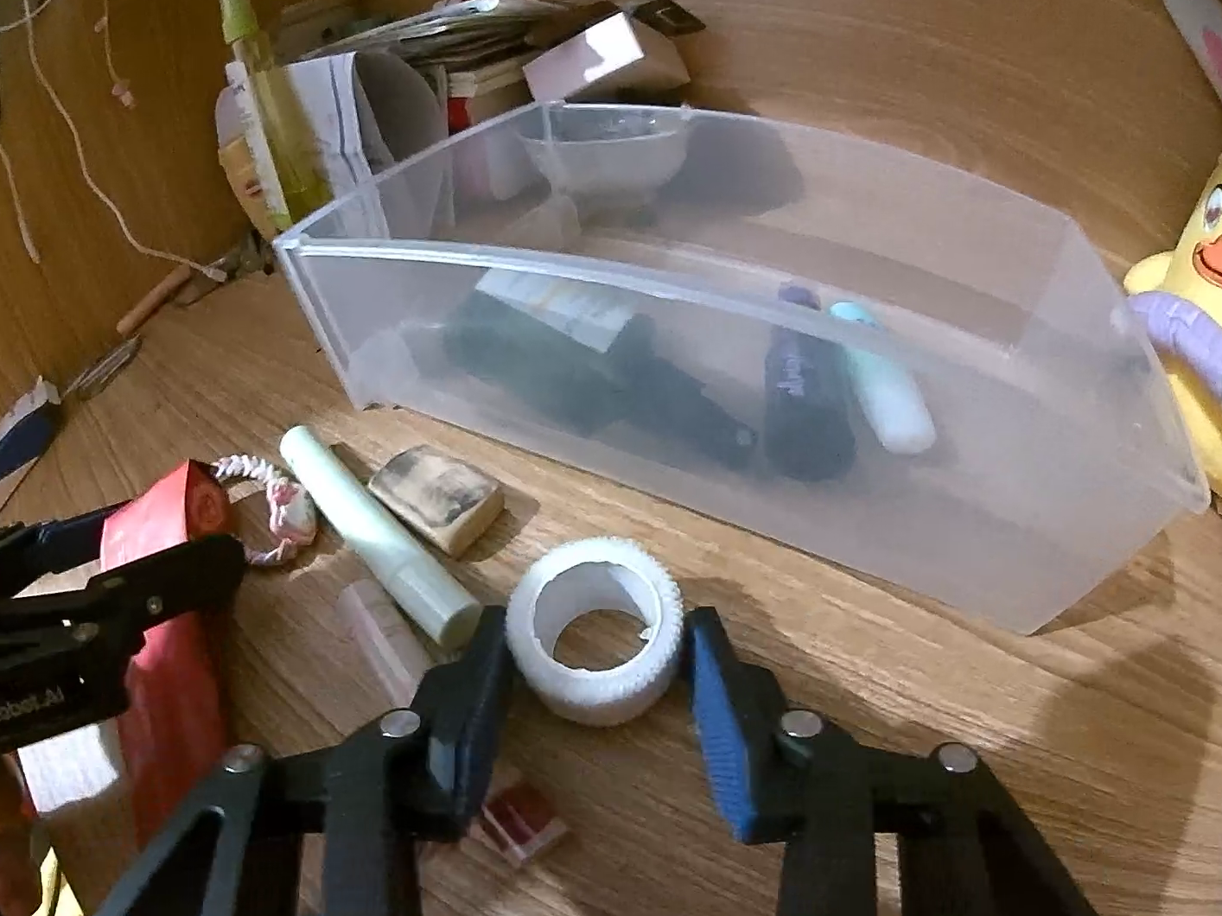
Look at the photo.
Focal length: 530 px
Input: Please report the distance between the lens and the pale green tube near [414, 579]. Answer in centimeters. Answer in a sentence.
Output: The pale green tube near [414, 579] lies at roughly 13.3cm from the camera.
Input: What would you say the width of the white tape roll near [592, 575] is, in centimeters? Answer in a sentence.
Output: The physical width of the white tape roll near [592, 575] comes out to 3.9cm.
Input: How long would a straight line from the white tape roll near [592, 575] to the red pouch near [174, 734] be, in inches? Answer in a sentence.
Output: The vector from the white tape roll near [592, 575] to the red pouch near [174, 734] has a length of 5.0in.
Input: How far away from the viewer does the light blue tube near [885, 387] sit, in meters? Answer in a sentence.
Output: The light blue tube near [885, 387] has a depth from the camera of 0.087m.
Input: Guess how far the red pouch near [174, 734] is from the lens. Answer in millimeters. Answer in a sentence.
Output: The range from the camera to the red pouch near [174, 734] is 102mm.
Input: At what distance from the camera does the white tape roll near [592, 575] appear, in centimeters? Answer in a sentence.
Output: The depth of the white tape roll near [592, 575] is 12.5cm.
